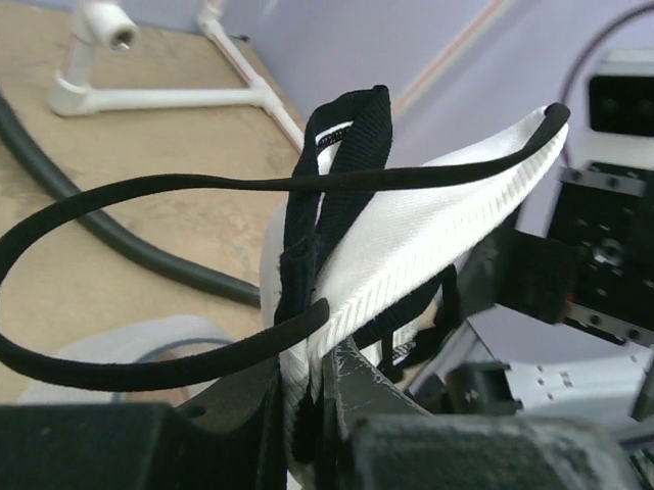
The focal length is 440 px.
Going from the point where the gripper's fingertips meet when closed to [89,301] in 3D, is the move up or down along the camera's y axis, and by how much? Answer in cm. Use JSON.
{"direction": "down", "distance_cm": 2.7}

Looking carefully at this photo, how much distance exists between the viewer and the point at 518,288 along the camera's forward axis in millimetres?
272

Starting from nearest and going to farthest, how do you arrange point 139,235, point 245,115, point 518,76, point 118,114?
1. point 139,235
2. point 118,114
3. point 518,76
4. point 245,115

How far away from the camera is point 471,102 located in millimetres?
732

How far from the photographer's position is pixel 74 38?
448 millimetres

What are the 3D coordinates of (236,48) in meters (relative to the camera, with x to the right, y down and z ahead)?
(-0.166, -0.361, 0.809)

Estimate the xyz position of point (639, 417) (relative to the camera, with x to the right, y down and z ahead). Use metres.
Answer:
(0.121, 0.066, 0.164)

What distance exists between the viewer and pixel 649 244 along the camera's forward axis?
22.4 centimetres

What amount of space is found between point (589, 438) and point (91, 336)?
1.449 ft

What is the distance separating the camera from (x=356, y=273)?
0.110 metres

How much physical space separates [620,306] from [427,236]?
190 millimetres

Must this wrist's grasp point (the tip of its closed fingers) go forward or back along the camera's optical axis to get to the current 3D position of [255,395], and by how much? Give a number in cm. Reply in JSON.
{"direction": "back", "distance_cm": 6.7}

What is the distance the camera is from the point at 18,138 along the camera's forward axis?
43.6cm

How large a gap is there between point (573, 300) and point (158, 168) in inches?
19.41

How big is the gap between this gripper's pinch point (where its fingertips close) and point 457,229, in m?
0.059

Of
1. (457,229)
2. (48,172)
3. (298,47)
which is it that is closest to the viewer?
(457,229)

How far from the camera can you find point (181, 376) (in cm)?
8.6

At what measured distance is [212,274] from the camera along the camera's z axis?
1.632ft

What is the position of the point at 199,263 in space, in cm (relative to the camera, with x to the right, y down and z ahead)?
(-15.1, 2.2, 52.4)

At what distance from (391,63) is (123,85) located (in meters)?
0.450

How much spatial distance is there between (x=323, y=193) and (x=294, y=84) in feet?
2.822

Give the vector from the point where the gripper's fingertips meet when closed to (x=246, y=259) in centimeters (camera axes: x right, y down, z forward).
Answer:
(-10.0, -0.7, 42.8)

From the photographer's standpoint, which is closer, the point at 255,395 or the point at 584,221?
the point at 255,395

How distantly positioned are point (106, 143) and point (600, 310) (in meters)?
0.537

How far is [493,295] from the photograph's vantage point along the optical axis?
10.53 inches

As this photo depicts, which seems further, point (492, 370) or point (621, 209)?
point (492, 370)

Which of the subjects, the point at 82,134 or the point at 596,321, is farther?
the point at 82,134
